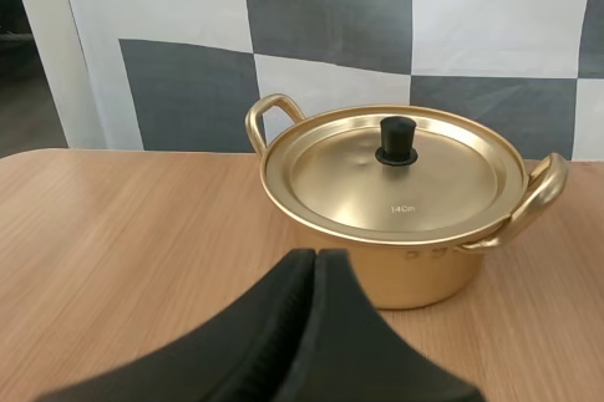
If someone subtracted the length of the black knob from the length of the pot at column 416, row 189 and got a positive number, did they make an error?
no
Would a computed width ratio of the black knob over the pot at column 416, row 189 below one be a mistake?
no
